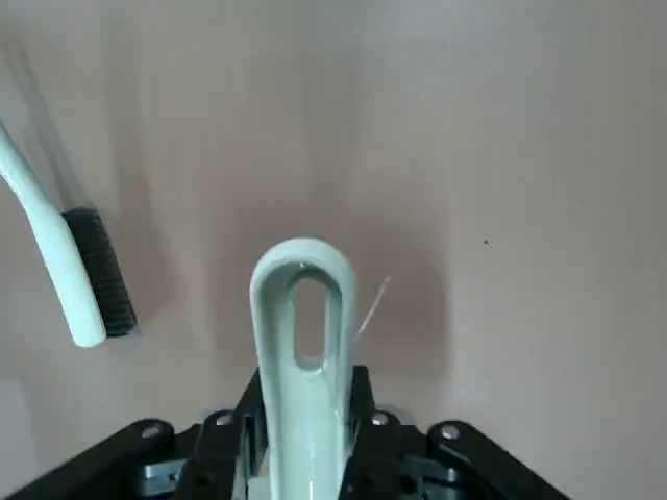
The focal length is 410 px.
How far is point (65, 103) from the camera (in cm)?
42.7
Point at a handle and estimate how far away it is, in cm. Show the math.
Pixel: (306, 400)
Edges: (260, 369), (350, 369)
Span in pixels = 350 − 260 = 90 px
Actual span ≈ 3.2 cm
Depth = focal length × actual span ÷ span in pixels = 410 × 3.2 ÷ 90 = 14.6 cm
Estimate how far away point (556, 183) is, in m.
0.36
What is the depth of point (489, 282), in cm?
39.1
